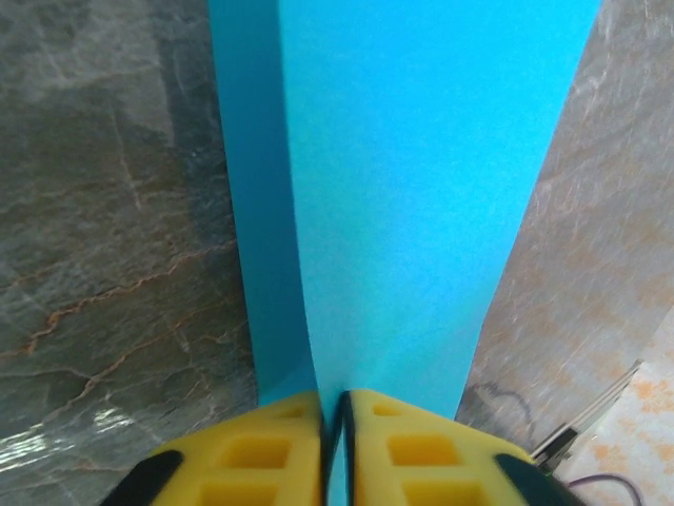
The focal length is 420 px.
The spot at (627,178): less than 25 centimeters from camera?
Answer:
Yes
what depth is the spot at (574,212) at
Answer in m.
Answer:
Roughly 0.175 meters
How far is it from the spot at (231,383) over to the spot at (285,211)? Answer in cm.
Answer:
Roughly 4.6 centimeters
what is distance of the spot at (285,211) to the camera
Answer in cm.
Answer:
Roughly 7.7 centimeters
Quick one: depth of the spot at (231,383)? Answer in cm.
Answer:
Roughly 9.8 centimeters
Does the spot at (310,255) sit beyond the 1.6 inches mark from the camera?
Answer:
Yes
